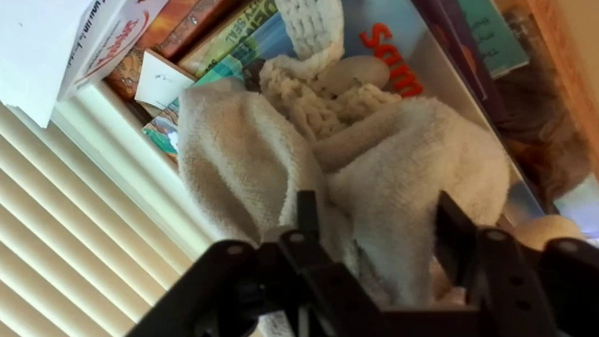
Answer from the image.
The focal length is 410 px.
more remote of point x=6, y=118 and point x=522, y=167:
point x=6, y=118
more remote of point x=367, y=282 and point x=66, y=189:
point x=66, y=189
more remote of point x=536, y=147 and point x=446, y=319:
point x=536, y=147
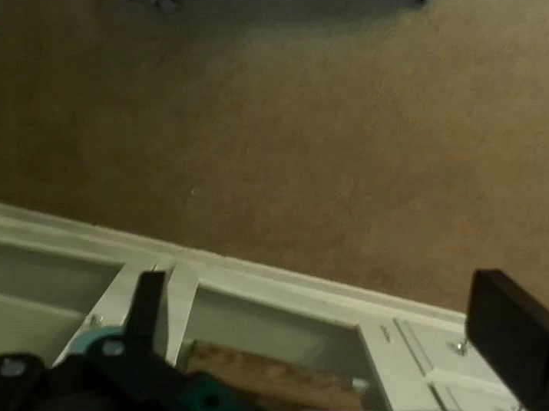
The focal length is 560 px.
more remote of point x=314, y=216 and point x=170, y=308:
point x=314, y=216
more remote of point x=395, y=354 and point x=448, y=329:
point x=448, y=329
